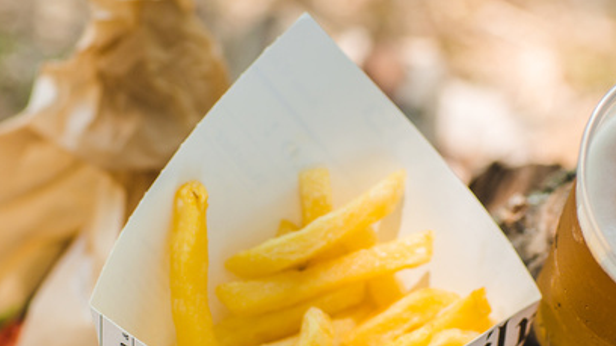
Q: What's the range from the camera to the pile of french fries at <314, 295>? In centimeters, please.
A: Approximately 30.8 centimeters.
